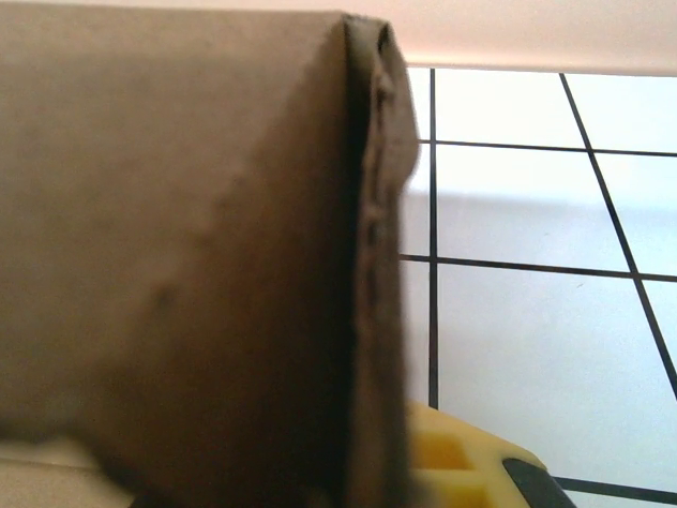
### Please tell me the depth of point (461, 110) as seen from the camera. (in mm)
303 mm

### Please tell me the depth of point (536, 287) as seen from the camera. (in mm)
206 mm

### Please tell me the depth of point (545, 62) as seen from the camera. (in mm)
349 mm

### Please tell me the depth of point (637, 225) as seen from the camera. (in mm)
228 mm

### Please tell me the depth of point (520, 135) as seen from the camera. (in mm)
282 mm

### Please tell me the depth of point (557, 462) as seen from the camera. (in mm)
156 mm

